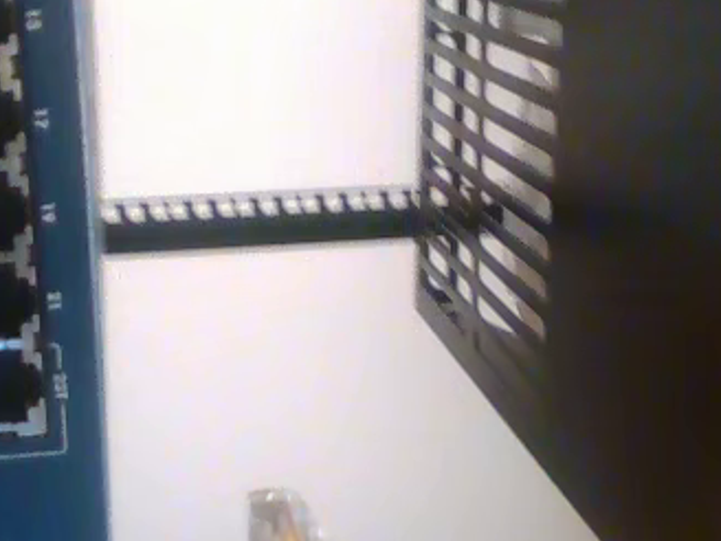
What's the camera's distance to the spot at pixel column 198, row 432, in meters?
2.55 m.
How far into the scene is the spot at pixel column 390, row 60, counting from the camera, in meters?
2.19 m.
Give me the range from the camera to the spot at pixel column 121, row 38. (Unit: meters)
2.14 m.
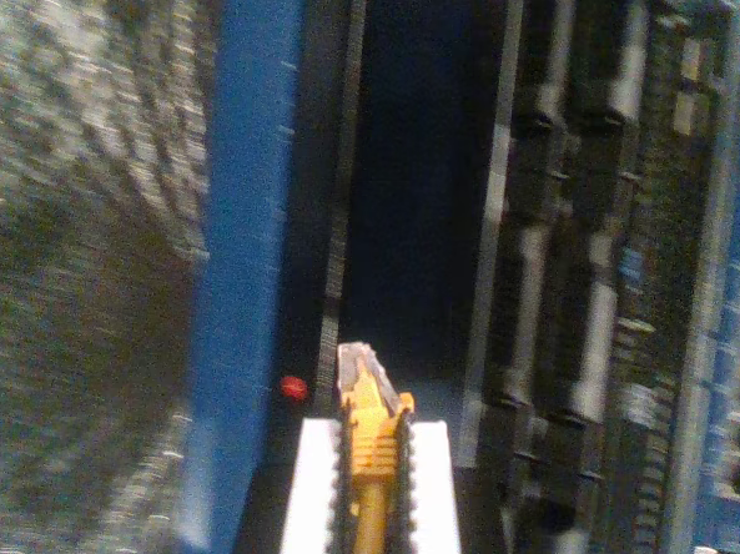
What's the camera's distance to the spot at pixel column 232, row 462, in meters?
0.35 m.
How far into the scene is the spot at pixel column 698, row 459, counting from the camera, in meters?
0.26 m.
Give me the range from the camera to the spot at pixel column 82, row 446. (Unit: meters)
0.30 m.
